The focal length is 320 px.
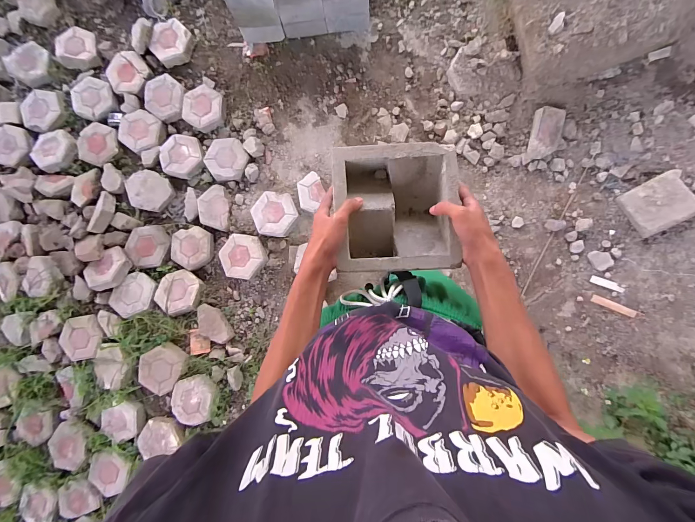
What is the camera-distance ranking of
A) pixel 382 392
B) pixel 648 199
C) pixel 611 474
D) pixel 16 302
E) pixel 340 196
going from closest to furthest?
pixel 611 474 → pixel 382 392 → pixel 340 196 → pixel 648 199 → pixel 16 302

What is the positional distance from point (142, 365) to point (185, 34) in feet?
5.039

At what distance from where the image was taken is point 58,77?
1.535 m

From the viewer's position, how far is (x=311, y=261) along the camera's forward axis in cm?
46.3

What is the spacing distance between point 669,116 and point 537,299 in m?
0.879

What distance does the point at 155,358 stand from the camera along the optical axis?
1.346 meters

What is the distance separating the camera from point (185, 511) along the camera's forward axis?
201 mm

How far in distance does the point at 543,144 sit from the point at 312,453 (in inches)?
60.45

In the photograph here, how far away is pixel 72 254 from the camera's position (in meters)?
1.441

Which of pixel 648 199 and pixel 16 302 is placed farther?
pixel 16 302

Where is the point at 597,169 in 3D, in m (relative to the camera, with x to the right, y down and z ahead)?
(1.070, -0.393, 1.365)

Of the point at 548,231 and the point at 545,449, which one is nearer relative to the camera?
the point at 545,449

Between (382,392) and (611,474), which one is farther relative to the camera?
(382,392)

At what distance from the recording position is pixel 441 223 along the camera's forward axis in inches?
20.57

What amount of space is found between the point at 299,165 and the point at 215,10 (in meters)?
0.858

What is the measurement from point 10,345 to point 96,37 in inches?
57.82

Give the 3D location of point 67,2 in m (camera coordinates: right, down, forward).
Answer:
(-1.361, -1.253, 1.538)

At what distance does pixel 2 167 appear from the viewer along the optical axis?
4.932 ft

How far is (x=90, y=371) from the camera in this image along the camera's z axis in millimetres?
1371

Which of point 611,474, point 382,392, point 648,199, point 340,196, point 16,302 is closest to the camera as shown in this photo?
point 611,474

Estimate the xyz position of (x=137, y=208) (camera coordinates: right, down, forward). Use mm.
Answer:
(-996, -250, 1502)

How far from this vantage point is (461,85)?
4.685 feet

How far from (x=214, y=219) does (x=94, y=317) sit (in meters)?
0.679
